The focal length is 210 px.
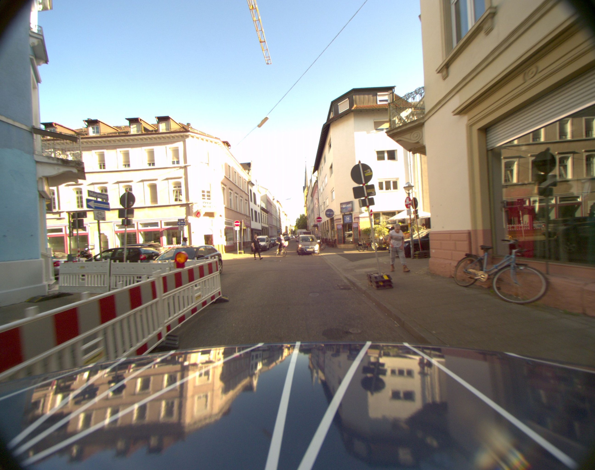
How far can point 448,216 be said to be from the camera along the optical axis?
5457mm

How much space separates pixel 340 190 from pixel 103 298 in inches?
748

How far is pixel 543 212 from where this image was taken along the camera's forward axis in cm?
378

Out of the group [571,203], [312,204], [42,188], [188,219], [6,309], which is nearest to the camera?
[571,203]

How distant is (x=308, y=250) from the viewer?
1594 cm

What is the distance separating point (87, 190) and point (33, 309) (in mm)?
19984

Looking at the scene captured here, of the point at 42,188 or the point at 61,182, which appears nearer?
the point at 42,188

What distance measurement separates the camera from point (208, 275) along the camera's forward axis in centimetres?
463

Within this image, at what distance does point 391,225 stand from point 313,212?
34600 mm

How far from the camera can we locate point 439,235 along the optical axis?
584 cm

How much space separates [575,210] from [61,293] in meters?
12.8

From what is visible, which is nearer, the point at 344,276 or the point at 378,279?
the point at 378,279

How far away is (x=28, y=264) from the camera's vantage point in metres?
6.14

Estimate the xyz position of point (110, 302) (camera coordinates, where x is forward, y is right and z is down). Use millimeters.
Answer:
(2274, -2047, 713)

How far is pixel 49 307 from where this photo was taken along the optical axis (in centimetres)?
590

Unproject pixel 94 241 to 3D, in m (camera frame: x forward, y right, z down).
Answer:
(19.71, -19.32, 0.44)

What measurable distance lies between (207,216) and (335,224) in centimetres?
1299

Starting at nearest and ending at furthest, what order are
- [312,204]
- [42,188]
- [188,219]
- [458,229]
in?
1. [458,229]
2. [42,188]
3. [188,219]
4. [312,204]

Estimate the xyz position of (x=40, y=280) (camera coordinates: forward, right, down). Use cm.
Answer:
(639, -790, 132)

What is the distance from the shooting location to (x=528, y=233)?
13.8 feet

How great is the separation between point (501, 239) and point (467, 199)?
1.07m

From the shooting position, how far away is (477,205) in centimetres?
453

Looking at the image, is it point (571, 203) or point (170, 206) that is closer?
point (571, 203)
